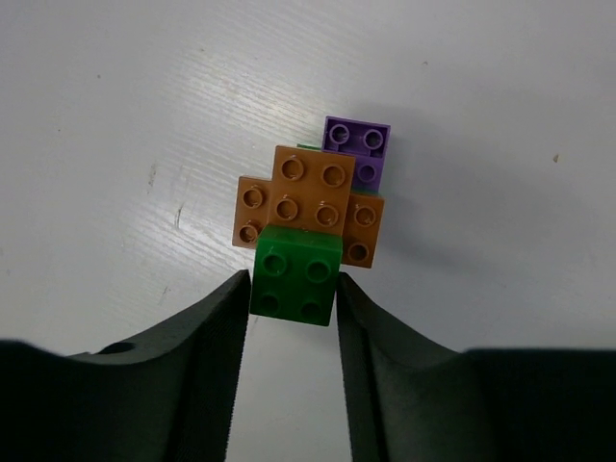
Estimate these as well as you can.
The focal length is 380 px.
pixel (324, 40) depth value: 8.2in
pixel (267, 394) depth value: 10.4in
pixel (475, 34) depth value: 7.9in
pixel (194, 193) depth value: 9.2in
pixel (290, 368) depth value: 10.1in
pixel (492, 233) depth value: 8.9in
